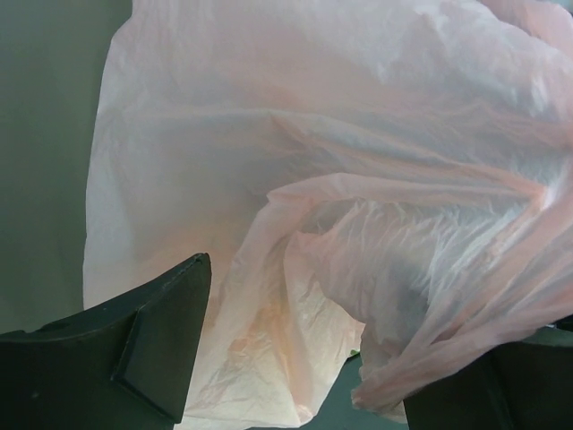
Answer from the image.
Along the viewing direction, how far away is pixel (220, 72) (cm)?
Approx. 21.0 cm
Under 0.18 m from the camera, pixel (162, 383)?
Yes
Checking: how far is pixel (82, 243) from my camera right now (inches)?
Approx. 9.7 in
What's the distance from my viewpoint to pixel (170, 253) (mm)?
Approx. 214 mm
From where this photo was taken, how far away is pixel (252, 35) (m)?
Approx. 0.206 m
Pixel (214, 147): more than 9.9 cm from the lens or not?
Yes
